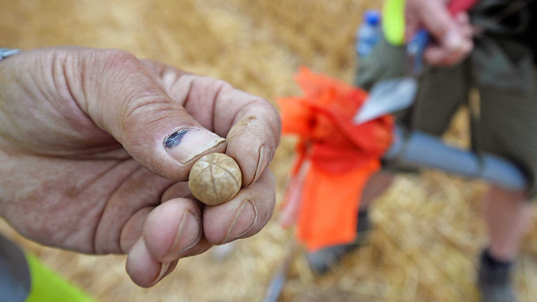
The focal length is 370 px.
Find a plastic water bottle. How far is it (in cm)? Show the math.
Pixel: (368, 33)
Opposite edges: (360, 56), (375, 10)
Size in the image = √((375 - 360)² + (56 - 10)²) = 48 px
Actual size ≈ 11.6 cm
Distance = focal length × actual size / size in the image = 370 × 11.6 / 48 = 89.4 cm
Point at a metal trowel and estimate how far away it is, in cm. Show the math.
Pixel: (395, 86)
Opposite edges: (359, 124), (429, 37)
Size in the image = √((429 - 359)² + (124 - 37)²) = 112 px
Actual size ≈ 21.7 cm
Distance = focal length × actual size / size in the image = 370 × 21.7 / 112 = 71.7 cm
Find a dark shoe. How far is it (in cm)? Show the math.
Pixel: (340, 251)
Opposite edges: (311, 270), (370, 222)
Size in the image = √((370 - 311)² + (270 - 222)²) = 76 px
Actual size ≈ 20.1 cm
Distance = focal length × actual size / size in the image = 370 × 20.1 / 76 = 97.9 cm
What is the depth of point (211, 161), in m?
0.40
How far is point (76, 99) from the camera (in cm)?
45.1
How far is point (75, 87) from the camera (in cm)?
44.3
